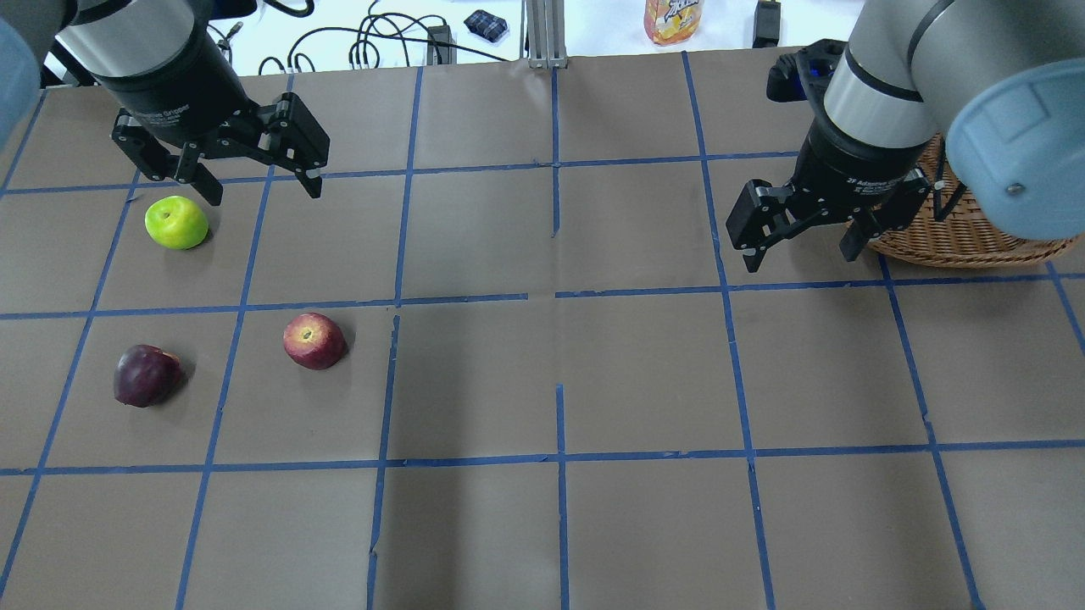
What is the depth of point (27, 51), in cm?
25.9
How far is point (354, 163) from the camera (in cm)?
100.6
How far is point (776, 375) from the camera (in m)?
0.820
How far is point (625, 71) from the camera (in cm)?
105.3
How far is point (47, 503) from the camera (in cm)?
80.0
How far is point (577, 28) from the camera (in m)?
1.220
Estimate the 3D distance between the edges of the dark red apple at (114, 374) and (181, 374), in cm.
7.9
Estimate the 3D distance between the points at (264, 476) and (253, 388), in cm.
13.0
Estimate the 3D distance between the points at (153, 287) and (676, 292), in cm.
81.3
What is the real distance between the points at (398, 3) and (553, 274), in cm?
79.4
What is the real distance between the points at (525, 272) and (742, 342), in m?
0.333
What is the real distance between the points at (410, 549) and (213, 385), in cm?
38.2
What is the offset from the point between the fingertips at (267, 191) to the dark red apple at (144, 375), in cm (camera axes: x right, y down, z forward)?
-28.8, 19.8, 26.1
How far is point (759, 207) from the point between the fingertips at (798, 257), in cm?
11.8
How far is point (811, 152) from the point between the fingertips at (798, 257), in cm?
14.7
